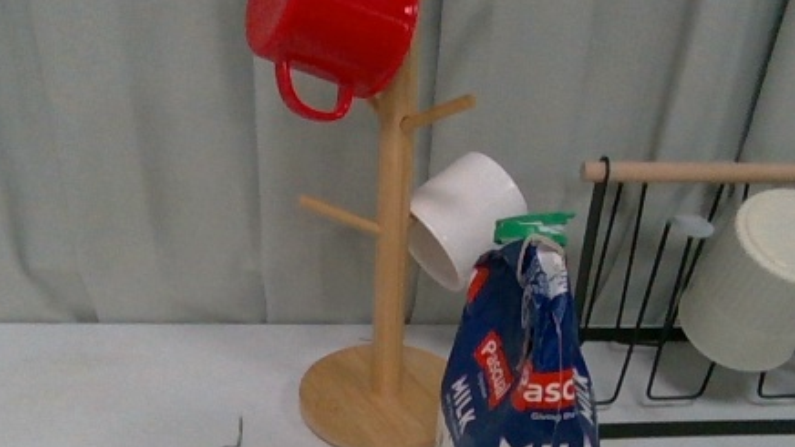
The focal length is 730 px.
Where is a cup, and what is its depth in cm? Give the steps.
Pixel: (332, 8)
Opposite edges: (247, 3), (404, 54)
Span in the image = √((404 − 247)² + (54 − 3)²) = 165 px
Actual span ≈ 8.8 cm
Distance from the camera = focal length × actual span / span in the image = 730 × 8.8 / 165 = 38.9 cm
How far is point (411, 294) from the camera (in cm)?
62.5
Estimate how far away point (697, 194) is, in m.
0.531
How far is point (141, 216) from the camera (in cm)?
55.4
